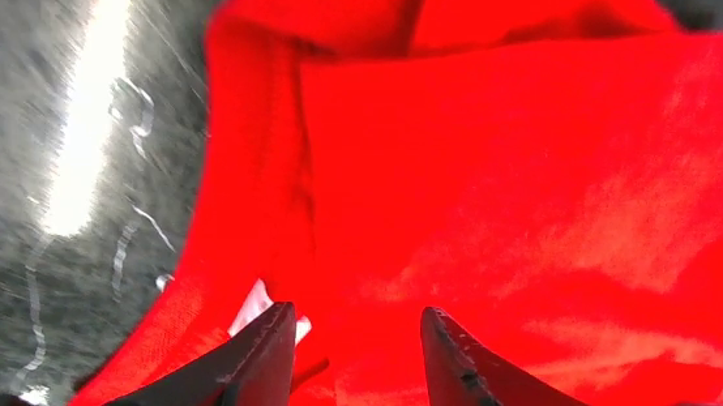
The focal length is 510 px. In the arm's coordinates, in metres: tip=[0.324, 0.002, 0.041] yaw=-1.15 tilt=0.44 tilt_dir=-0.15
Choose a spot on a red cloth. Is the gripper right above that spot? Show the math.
Red cloth: pixel (474, 128)
Going straight down, the gripper lands at: (343, 283)
Gap right in the image ≈ 0.036 m
Gap up in the image ≈ 0.052 m
Image right, in the arm's axes = (cos(yaw), sin(yaw)) = (cos(-1.15), sin(-1.15)) = (0.408, -0.913)
Image up, in the arm's axes = (-sin(yaw), cos(yaw)) = (0.913, 0.408)
Move = gap right × image right + gap up × image up = 0.036 × (0.408, -0.913) + 0.052 × (0.913, 0.408) = (0.062, -0.012) m
Target = tip + move = (0.324, 0.002) + (0.062, -0.012) = (0.386, -0.010) m
Length of the move = √(0.062² + (-0.012)²) = 0.063 m
Lined up (within 0.02 m)? 0.063 ≥ 0.02, so no
